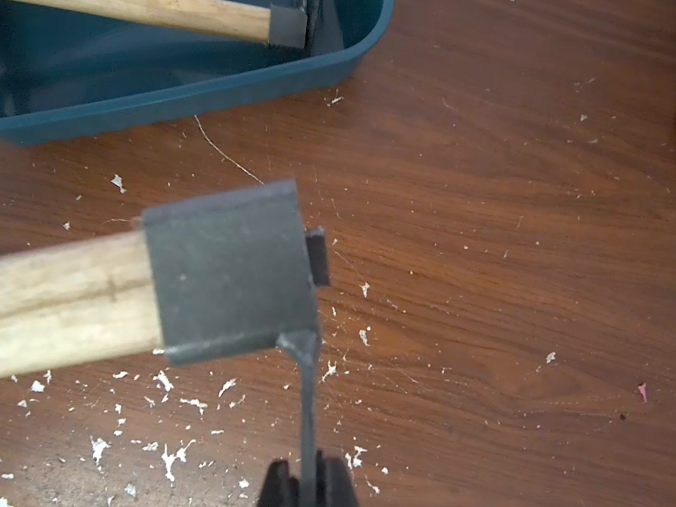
**Question:** Estimate depth: pixel (387, 128). In centimeters, please.
**Answer:** That's 38.2 cm.

**Question:** Report the depth value at pixel (671, 48). In centimeters, please.
**Answer:** Maybe 42.1 cm.

**Question:** Need depth of pixel (442, 443) from the camera. In centimeters, please.
**Answer:** Estimated at 35.4 cm.

**Question:** Depth-wise, which is further back, pixel (393, 60) or pixel (192, 482)?
**Answer:** Pixel (393, 60) is farther.

**Question:** i need the depth for pixel (264, 154)
In centimeters, please.
**Answer:** Pixel (264, 154) sits about 36.7 cm away.

**Question:** Pixel (264, 154) from pixel (192, 482), distance (centimeters)?
**Answer:** Estimated: 25.8 cm.

**Question:** What's the z-distance of pixel (458, 47) from the camera (centimeters)?
**Answer:** I'd say 40.0 cm.

